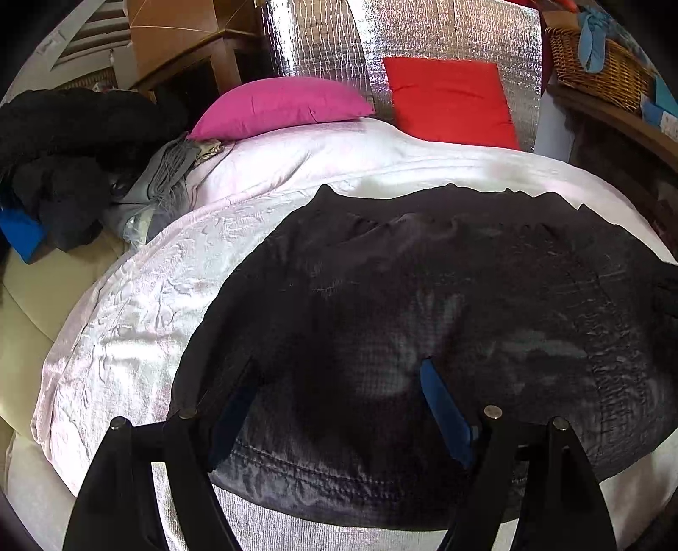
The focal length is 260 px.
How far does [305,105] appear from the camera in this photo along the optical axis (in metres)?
0.423

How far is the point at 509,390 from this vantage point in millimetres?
103

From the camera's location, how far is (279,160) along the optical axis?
1.582ft

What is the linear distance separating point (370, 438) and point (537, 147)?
117.3cm

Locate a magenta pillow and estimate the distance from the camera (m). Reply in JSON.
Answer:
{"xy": [280, 106], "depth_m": 0.425}

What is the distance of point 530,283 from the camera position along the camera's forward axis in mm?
148

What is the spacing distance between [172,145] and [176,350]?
20.00 inches

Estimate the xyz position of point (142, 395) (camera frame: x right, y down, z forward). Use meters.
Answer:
(-0.195, 0.105, 0.189)

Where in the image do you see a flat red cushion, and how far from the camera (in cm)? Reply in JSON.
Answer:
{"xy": [448, 100], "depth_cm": 57.3}

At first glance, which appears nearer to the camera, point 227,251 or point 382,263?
point 382,263

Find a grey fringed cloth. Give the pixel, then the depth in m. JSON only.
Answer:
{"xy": [165, 191], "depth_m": 0.439}

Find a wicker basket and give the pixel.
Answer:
(603, 76)

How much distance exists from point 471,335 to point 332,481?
0.343ft

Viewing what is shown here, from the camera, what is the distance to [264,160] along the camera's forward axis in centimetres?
48.7

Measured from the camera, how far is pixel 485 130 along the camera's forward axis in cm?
56.2

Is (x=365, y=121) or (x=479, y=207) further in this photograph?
(x=365, y=121)

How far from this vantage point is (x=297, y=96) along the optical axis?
0.414 meters

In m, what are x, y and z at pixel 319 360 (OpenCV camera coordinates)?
(-0.010, 0.039, 0.140)

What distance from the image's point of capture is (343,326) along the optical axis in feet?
0.508

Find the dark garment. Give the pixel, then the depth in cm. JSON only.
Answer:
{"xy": [423, 305], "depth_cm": 15.2}

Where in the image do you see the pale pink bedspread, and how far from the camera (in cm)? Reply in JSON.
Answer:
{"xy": [127, 322], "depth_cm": 28.1}

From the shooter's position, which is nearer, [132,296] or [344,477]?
[344,477]

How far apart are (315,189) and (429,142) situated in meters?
0.340
